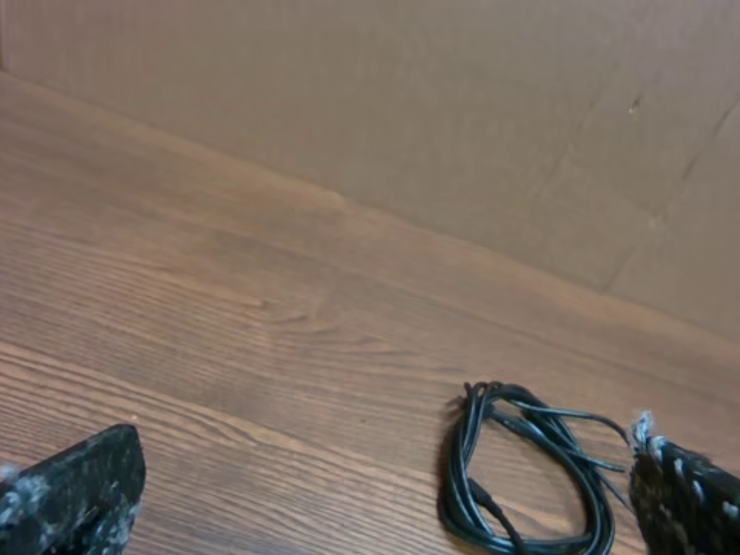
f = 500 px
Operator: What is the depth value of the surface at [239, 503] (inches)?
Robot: 11.3 inches
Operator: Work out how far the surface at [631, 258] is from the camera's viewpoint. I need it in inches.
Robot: 24.9 inches
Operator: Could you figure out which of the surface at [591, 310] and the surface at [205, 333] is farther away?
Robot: The surface at [591, 310]
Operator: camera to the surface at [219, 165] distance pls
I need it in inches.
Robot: 23.8 inches
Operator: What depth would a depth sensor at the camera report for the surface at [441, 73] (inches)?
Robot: 21.6 inches
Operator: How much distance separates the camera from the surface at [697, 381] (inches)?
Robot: 21.3 inches
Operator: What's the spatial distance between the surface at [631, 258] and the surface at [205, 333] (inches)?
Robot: 20.9 inches
